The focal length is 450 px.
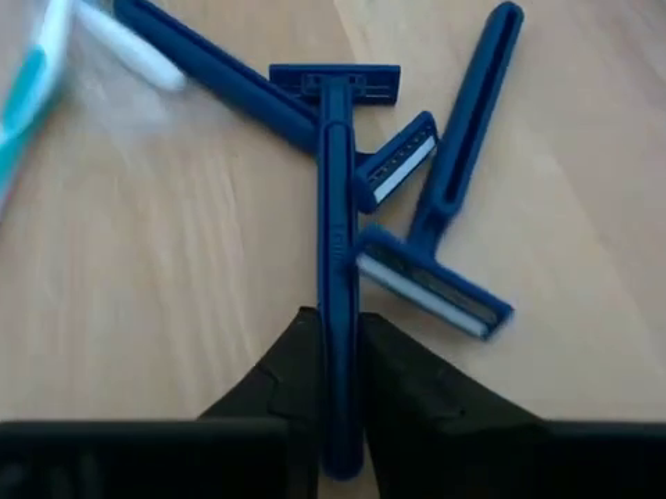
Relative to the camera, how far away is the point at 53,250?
0.109 metres

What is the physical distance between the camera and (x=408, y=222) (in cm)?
12.2

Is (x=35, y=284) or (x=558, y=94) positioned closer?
(x=35, y=284)

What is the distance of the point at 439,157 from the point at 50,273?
0.105 meters

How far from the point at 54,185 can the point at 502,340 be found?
12.3cm

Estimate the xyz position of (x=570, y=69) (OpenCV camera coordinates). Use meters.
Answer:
(0.073, -0.056, 0.147)

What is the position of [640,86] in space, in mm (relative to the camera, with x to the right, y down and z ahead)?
(93, -50, 146)

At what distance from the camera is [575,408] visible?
0.350 ft

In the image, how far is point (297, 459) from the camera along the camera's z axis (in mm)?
42

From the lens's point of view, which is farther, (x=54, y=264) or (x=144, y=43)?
(x=144, y=43)

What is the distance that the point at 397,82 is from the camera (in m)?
0.132

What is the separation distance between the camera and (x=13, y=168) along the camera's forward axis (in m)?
0.115

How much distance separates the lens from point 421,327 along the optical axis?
112mm

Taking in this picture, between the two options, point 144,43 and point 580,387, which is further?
point 144,43

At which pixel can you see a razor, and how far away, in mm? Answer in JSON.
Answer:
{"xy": [333, 208], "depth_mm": 111}

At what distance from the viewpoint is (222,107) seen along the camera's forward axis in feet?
0.432

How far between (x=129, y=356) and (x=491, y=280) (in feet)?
0.296

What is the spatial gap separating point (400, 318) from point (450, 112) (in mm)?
65
